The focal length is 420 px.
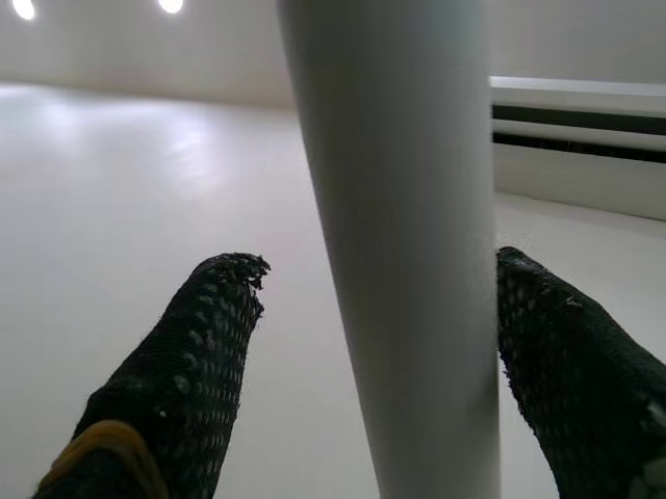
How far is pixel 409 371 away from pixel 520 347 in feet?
0.069

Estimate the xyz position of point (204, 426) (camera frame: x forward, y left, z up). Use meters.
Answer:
(0.064, 0.020, -0.027)

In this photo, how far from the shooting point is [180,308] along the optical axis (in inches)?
2.89

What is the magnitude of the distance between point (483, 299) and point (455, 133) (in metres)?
0.031

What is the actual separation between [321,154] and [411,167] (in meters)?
0.015

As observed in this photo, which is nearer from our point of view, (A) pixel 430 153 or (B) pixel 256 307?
(A) pixel 430 153

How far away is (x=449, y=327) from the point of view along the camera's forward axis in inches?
2.93

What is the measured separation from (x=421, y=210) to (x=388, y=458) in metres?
0.055

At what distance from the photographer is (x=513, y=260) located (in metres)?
0.085

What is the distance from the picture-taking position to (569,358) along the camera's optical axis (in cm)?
6.6

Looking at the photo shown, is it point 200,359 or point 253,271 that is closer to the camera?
point 200,359

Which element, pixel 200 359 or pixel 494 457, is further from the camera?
pixel 494 457

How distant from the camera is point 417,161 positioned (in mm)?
63

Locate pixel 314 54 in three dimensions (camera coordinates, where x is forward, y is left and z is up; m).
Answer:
(0.061, 0.003, 0.028)

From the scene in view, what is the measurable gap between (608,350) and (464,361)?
0.023 meters

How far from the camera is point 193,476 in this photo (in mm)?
61

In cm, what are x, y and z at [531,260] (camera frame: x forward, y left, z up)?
(8.5, -4.0, -0.3)

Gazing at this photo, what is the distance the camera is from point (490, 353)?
0.268 feet

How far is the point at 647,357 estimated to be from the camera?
0.062m

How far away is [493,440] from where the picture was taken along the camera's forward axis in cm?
8.8

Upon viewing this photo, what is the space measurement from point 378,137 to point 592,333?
0.148ft
